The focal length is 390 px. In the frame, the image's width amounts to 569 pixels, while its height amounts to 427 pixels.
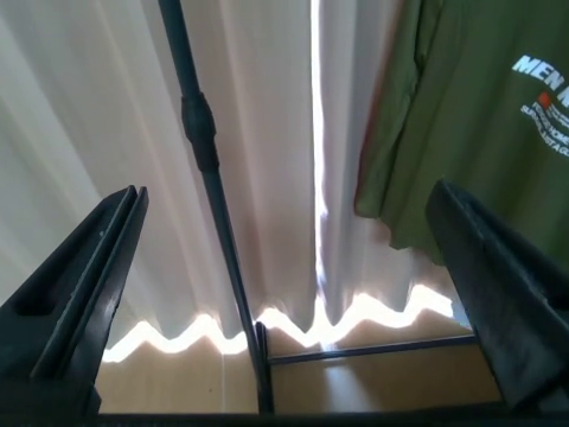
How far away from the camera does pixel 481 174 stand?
0.566 meters

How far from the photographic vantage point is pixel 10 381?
3.22 inches

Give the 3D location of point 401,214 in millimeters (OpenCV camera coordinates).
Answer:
(209, 1, 721)

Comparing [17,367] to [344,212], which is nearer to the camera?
[17,367]

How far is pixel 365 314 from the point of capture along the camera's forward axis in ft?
3.771

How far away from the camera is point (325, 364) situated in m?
1.066

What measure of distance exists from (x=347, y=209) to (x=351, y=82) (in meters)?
0.298

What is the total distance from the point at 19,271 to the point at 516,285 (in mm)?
1035

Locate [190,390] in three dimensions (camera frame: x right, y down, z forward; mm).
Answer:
(-265, 495, 1058)

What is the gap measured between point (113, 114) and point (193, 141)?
26.7 cm

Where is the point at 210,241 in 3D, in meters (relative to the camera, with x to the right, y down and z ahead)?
(-0.166, 0.061, 0.843)

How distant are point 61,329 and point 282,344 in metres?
1.069

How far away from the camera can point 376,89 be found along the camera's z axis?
624 mm

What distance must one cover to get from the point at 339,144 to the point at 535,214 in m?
0.297

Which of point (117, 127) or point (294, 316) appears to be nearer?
point (117, 127)

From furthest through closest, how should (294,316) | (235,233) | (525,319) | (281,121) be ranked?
(294,316)
(235,233)
(281,121)
(525,319)

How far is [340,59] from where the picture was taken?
54.9 cm

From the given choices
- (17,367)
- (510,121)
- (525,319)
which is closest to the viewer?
(17,367)

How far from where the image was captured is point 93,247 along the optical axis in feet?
0.372

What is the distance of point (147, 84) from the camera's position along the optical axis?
57.0cm

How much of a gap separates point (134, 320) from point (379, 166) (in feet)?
2.873

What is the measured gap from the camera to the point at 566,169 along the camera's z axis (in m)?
0.480

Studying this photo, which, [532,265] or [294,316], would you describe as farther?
[294,316]
